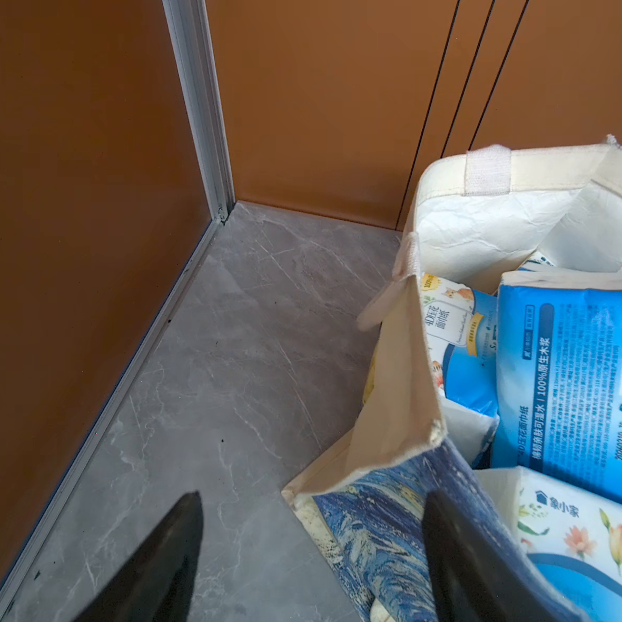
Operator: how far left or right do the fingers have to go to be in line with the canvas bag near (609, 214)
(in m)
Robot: 0.24 metres right
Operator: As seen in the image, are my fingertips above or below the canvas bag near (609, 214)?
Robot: Below
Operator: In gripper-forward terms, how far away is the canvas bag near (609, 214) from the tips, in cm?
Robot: Roughly 23 centimetres
